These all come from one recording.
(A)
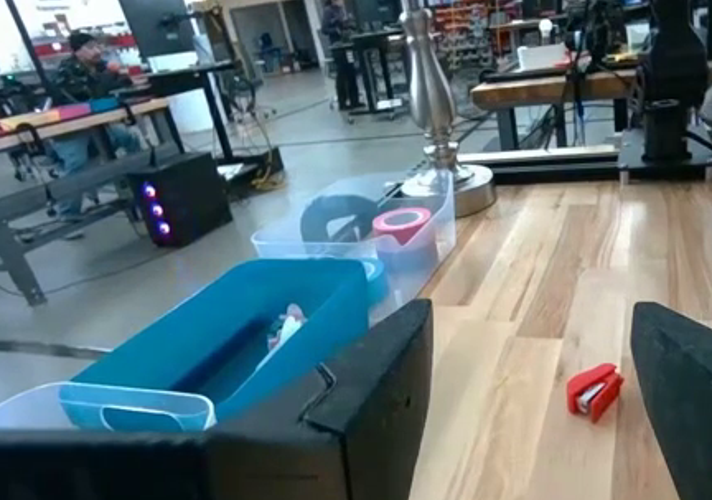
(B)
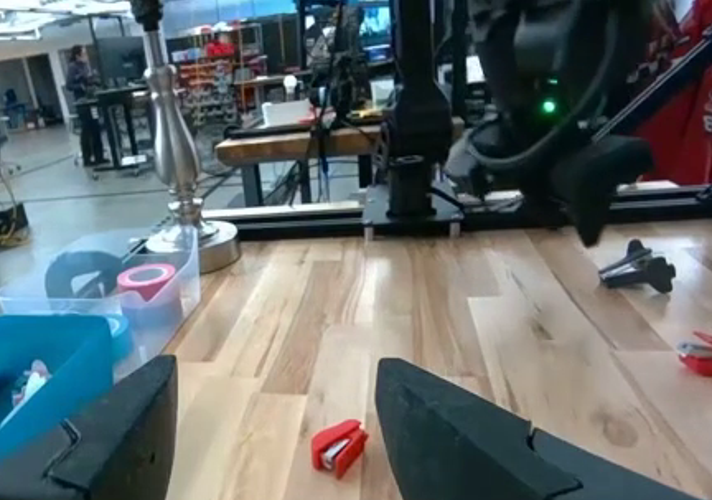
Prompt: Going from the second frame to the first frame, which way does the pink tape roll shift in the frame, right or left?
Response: Right

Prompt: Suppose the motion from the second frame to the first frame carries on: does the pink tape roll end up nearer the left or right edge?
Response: Right

